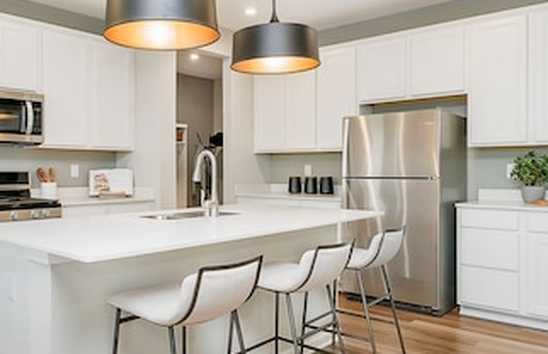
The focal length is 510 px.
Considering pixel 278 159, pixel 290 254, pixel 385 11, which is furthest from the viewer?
pixel 278 159

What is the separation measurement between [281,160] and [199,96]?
2.75m

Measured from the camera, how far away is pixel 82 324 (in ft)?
6.54

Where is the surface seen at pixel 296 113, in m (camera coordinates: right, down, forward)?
(0.22, -0.68, 5.50)

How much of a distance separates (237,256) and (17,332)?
1.12 m

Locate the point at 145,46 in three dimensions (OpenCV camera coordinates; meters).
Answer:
(-0.67, -0.67, 2.56)

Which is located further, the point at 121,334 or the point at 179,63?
the point at 179,63

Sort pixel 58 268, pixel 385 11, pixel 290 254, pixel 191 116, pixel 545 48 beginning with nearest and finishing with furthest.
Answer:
pixel 58 268, pixel 290 254, pixel 545 48, pixel 385 11, pixel 191 116

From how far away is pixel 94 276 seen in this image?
6.69 ft

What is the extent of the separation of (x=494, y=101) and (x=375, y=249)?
2.09m

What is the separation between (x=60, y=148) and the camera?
4.52 meters

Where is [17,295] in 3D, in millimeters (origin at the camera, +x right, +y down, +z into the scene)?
(-1093, 505, 2074)

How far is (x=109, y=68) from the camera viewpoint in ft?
15.6

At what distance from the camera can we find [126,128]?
4898 millimetres

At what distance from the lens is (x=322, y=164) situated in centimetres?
573

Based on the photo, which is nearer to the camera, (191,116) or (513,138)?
(513,138)

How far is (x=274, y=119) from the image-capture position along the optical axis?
222 inches

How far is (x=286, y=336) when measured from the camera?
322 centimetres

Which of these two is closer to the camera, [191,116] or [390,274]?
[390,274]

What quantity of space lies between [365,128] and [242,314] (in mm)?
2351

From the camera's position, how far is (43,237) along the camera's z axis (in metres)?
1.96

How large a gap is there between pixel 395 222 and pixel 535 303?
1.13 metres

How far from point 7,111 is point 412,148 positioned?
10.9 ft
